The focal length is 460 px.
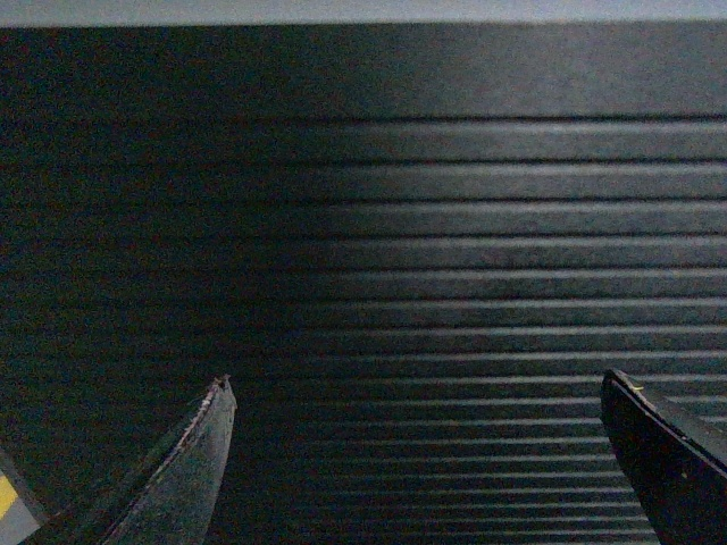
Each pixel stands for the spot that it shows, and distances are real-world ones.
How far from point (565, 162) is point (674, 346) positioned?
0.539ft

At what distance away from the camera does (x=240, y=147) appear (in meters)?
0.25

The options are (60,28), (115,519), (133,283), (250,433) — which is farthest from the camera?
(250,433)

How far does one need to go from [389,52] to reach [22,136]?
0.20 meters

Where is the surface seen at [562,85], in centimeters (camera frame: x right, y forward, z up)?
(9.9, 24.0, 10.4)

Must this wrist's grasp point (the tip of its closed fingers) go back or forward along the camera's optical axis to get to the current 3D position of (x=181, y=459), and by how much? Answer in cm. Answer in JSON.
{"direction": "back", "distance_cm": 2.2}

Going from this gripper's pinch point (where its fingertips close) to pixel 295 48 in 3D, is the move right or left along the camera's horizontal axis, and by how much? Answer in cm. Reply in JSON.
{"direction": "left", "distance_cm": 4.8}

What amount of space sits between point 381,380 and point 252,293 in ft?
0.37

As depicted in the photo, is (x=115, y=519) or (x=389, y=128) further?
(x=389, y=128)

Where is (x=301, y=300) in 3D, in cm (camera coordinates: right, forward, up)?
(-4.7, 30.0, -1.1)

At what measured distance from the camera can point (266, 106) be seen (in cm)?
24.2

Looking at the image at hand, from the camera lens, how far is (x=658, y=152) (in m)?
0.26

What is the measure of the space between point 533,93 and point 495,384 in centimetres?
20.1

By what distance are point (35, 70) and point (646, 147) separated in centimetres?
32.8

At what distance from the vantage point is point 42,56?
0.761ft

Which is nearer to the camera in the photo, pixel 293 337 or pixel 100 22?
pixel 100 22

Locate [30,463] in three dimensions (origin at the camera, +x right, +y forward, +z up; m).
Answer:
(-0.278, 0.370, -0.146)

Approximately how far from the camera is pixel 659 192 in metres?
0.27

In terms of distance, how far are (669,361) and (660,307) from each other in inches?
1.91

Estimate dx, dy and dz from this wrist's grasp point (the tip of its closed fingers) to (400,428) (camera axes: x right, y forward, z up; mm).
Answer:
(12, 257, -91)

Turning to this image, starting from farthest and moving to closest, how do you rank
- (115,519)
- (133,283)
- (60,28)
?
(133,283) → (60,28) → (115,519)

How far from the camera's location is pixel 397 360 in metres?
0.33

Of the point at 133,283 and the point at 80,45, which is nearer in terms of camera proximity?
the point at 80,45

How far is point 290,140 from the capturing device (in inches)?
9.84

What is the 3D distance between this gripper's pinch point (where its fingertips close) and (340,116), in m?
0.18

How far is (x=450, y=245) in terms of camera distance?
0.28m

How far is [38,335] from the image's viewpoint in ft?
1.03
